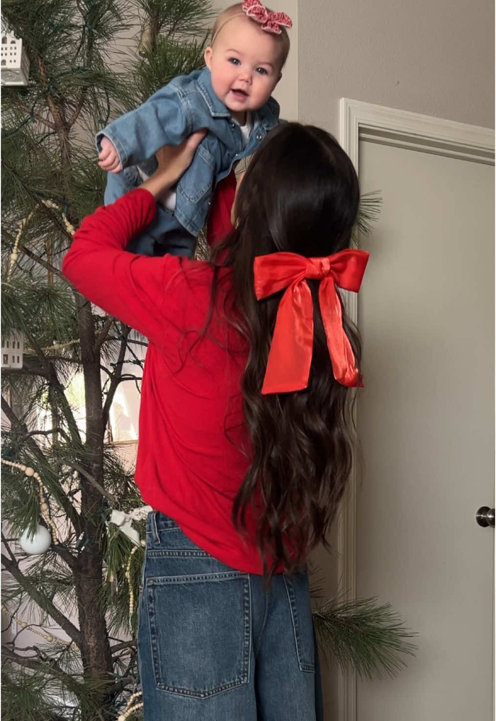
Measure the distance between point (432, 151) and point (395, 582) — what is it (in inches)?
46.7

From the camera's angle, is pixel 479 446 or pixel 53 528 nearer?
pixel 53 528

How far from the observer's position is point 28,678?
4.18 feet

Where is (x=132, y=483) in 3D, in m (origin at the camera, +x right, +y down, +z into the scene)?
(-0.21, 0.22, 1.43)

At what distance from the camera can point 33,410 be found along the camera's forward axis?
137 cm

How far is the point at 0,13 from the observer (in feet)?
3.93

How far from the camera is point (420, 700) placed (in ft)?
7.07

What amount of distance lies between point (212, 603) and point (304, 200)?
1.75ft

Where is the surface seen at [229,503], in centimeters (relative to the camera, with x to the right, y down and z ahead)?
(-2, 19, 107)

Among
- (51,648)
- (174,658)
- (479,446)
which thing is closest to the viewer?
(174,658)

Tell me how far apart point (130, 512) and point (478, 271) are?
138cm

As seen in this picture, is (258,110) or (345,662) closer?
(258,110)

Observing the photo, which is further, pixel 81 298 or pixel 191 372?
pixel 81 298

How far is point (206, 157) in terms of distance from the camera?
115 centimetres

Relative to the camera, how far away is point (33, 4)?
130 cm

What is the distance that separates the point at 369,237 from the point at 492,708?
4.64 ft

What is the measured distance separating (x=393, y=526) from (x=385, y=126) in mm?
1053

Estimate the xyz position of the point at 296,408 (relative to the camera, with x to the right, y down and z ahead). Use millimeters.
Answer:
(64, 65, 1049)

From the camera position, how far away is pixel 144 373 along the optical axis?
1.13 m

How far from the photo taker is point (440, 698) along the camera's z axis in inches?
86.5

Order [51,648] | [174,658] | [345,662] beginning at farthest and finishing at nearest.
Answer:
[345,662] → [51,648] → [174,658]

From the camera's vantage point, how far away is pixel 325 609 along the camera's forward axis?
1.65m

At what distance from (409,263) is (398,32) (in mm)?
595
